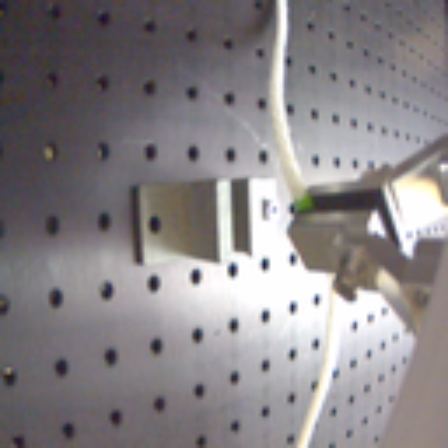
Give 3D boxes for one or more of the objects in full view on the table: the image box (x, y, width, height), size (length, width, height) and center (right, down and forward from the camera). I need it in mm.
1. metal bracket: [136, 178, 140, 88], [86, 31, 30], [1, -2, 186] mm

